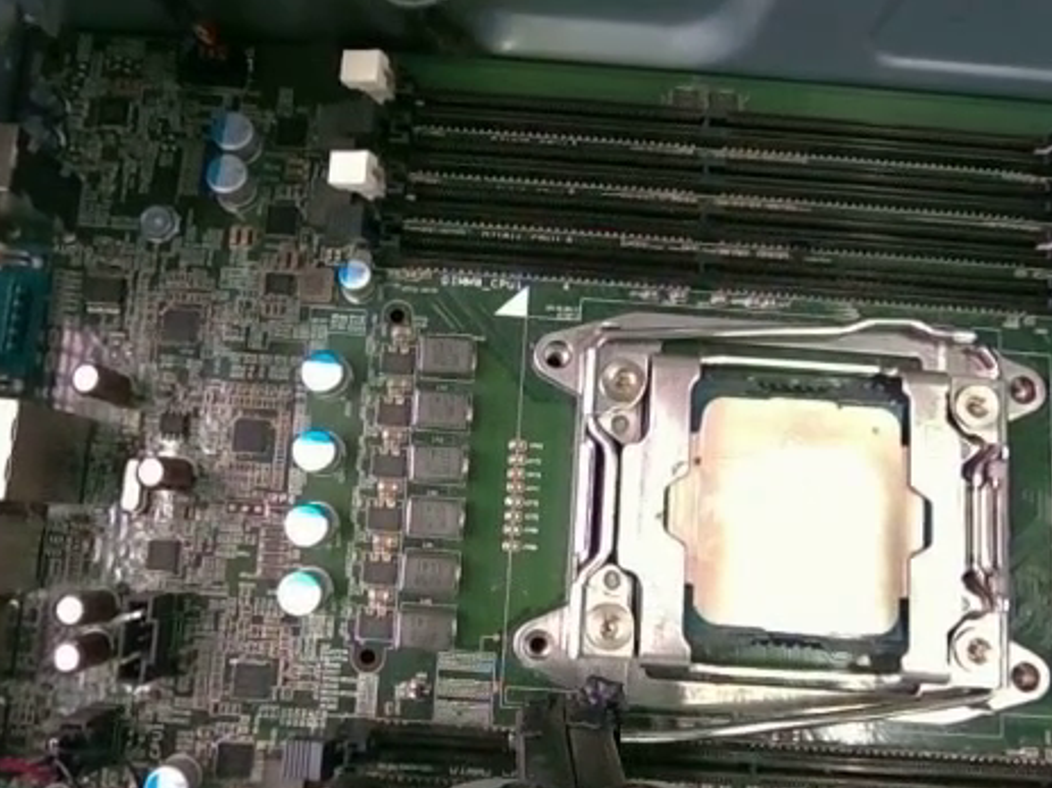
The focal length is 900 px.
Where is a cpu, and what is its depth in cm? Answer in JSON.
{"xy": [798, 507], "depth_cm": 17.0}
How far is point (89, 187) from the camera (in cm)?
18.4
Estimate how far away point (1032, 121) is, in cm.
18.8
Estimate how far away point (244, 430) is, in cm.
17.7
